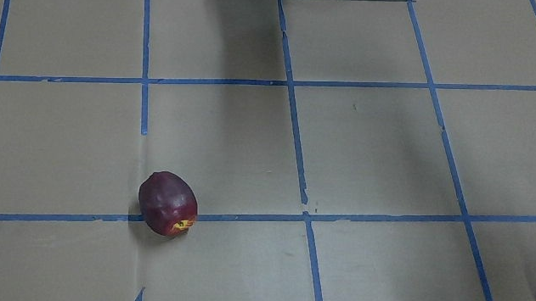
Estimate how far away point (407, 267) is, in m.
0.83
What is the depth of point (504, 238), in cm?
86.5
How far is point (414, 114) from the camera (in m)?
0.96
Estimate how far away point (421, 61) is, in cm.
102.3
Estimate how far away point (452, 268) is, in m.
0.83
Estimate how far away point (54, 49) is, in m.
0.99
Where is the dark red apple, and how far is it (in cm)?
(168, 204), 79.3 cm
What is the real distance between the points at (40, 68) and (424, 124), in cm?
63.1
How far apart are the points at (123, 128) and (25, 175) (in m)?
0.16
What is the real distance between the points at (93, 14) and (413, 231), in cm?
62.9
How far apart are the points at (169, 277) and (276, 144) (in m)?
0.27
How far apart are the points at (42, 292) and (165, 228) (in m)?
0.18
